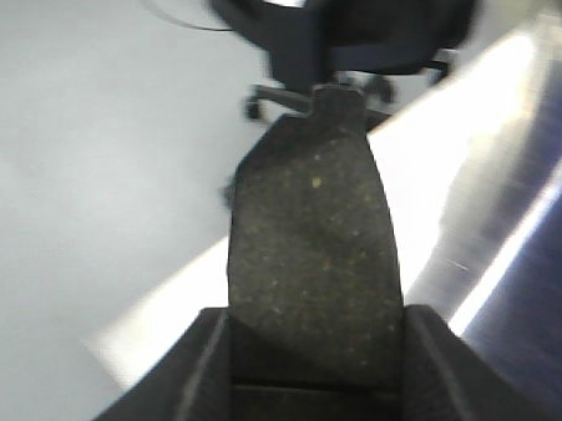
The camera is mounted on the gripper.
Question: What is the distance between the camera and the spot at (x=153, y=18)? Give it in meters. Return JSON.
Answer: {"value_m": 2.133}

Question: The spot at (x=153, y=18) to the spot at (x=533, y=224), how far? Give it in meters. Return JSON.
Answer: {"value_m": 1.965}

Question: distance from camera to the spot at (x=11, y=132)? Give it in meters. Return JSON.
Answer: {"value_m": 1.741}

